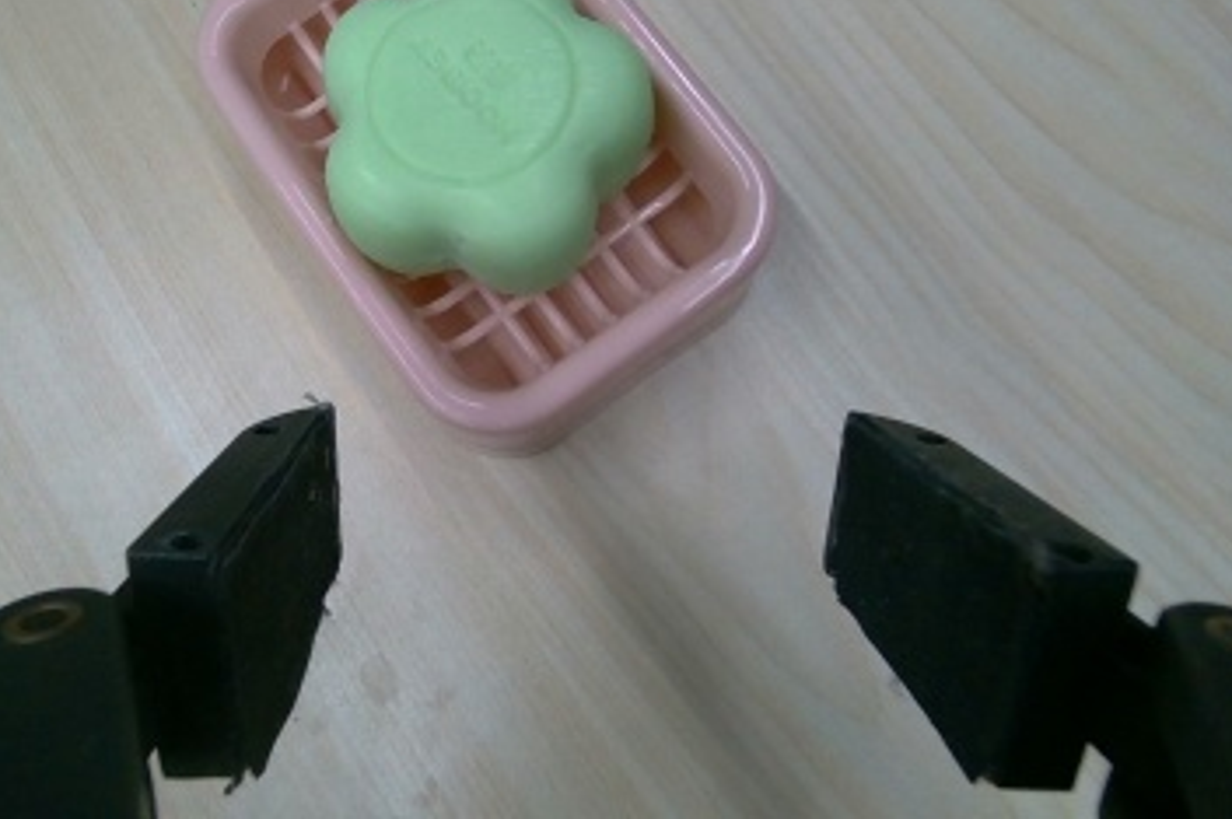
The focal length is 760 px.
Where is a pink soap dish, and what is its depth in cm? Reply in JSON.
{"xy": [512, 362], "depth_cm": 17.1}
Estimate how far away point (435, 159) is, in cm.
13.7
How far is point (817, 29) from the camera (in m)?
0.19
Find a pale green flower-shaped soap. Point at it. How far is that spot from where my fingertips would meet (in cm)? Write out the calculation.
Where the fingertips would meet: pixel (570, 443), depth ~ 11.2 cm
Pale green flower-shaped soap: pixel (488, 89), depth ~ 13.8 cm
Forward = object depth - fingertip depth = 13.8 - 11.2 = 2.6 cm
Right of the fingertips ~ -1.3 cm
Down from the fingertips ~ -6.3 cm
Straight-line distance = sqrt(forward**2 + right**2 + down**2) = sqrt(2.6**2 + (-1.3)**2 + (-6.3)**2) = 6.9 cm
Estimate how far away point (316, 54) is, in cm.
18.0
